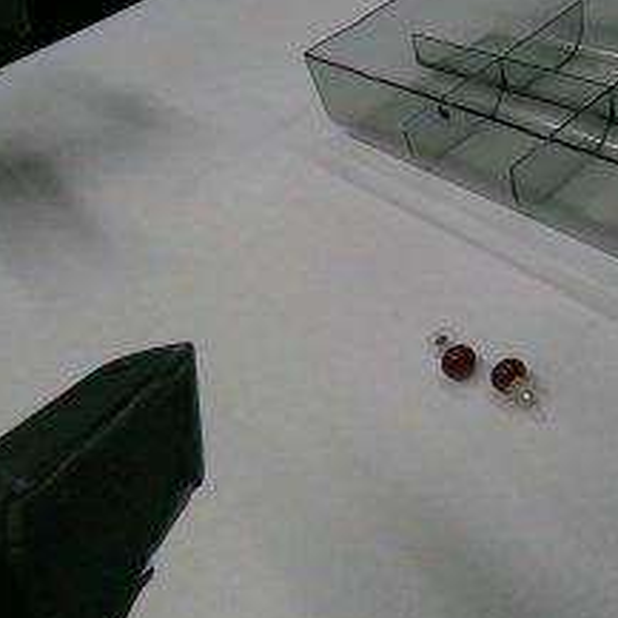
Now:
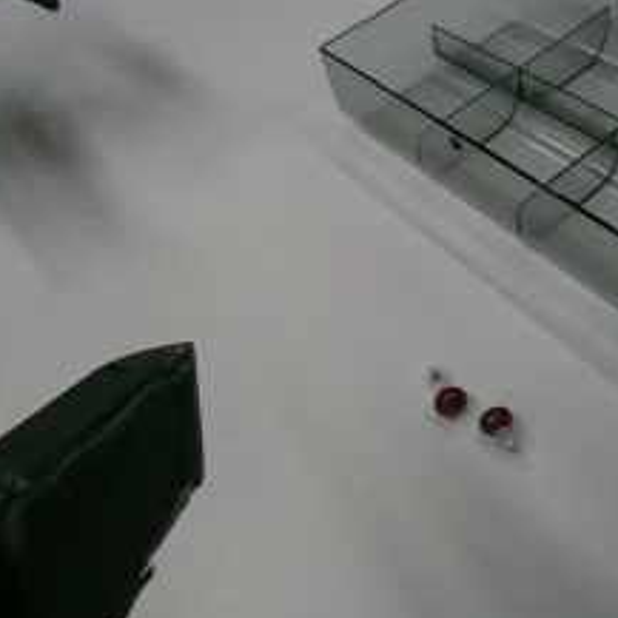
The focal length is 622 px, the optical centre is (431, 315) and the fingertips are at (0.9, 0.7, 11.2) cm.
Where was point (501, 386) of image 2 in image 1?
[510, 342]
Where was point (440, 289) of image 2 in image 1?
[439, 264]
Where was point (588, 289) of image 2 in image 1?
[591, 247]
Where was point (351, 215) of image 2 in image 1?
[346, 211]
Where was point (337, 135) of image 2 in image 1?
[327, 144]
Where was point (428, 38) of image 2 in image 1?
[410, 48]
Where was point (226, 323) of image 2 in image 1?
[222, 320]
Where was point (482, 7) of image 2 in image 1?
[460, 24]
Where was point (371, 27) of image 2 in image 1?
[358, 31]
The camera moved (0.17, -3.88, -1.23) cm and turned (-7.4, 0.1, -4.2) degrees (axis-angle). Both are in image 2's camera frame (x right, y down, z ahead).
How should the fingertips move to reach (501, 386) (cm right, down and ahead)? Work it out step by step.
Match in image 1: (510, 342)
Lens distortion: small
Without the rotation = (510, 342) rotated by (7.4, -0.1, 4.2) degrees = (510, 267)
Parallax in y = 267 - 386 = -119 px
Pixels from centre = 267 - 315 = -48 px
Depth = (focal length * move down - pixels from centre * move ahead) / parallax = (622 * (-3.88) - (-48) * (-1.23)) / (-119) = (-2413.36 - 59.04) / (-119) = -2472.4 / (-119) = 20.8 cm
Right of the camera = (x - centre x) * depth / focal length = (501 - 431) * 20.8 / 622 = 2.3 cm
Down from the camera = (y - centre y) * depth / focal length = (386 - 315) * 20.8 / 622 = 2.4 cm
Offset = (right, down, depth) - fingertips = (2.3, 2.4, 20.8) - (0.9, 0.7, 11.2) = (1.4, 1.7, 9.6) cm
Would the fingertips close on that exact spot? no
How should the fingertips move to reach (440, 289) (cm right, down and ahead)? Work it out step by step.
Match in image 1: (439, 264)
Lens distortion: small
Without the rotation = (439, 264) rotated by (7.4, -0.1, 4.2) degrees = (445, 183)
Parallax in y = 183 - 289 = -106 px
Pixels from centre = 183 - 315 = -132 px
Depth = (focal length * move down - pixels from centre * move ahead) / parallax = (622 * (-3.88) - (-132) * (-1.23)) / (-106) = (-2413.36 - 162.36) / (-106) = -2575.72 / (-106) = 24.3 cm
Right of the camera = (x - centre x) * depth / focal length = (440 - 431) * 24.3 / 622 = 0.4 cm
Down from the camera = (y - centre y) * depth / focal length = (289 - 315) * 24.3 / 622 = -1.0 cm
Offset = (right, down, depth) - fingertips = (0.4, -1.0, 24.3) - (0.9, 0.7, 11.2) = (-0.5, -1.7, 13.1) cm
Would the fingertips close on that exact spot? no
